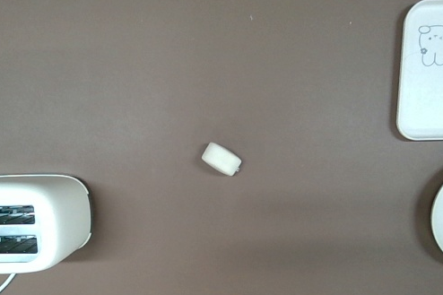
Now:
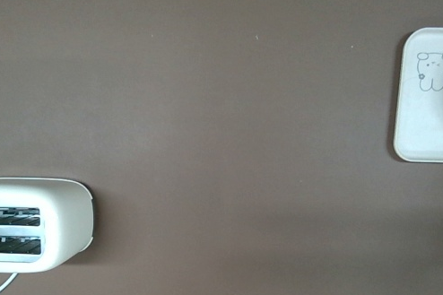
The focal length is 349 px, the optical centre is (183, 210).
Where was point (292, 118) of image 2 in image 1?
[291, 101]
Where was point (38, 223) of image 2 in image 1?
[33, 221]
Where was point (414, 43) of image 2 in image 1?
[415, 16]
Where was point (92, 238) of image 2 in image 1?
[90, 235]
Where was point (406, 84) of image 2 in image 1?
[408, 60]
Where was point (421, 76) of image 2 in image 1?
[424, 51]
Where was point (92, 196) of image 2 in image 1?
[88, 191]
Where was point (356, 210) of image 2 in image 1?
[360, 193]
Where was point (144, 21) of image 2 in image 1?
[133, 6]
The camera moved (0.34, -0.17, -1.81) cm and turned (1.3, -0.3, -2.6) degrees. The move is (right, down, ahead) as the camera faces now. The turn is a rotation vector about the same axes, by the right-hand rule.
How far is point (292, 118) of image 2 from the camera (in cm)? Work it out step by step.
Same point in image 1: (291, 101)
Lens distortion: small
Corrected for the turn = (291, 101) rotated by (-1.3, 0.3, 2.6) degrees = (297, 114)
Parallax in x = 297 - 292 = 5 px, too small to triangulate
Depth by eye ≈ 61.5 cm
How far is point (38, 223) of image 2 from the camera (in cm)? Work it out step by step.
Same point in image 1: (33, 221)
Lens distortion: small
Corrected for the turn = (33, 221) rotated by (-1.3, 0.3, 2.6) degrees = (35, 222)
Parallax in x = 35 - 38 = -3 px, too small to triangulate
Depth by eye ≈ 51.8 cm
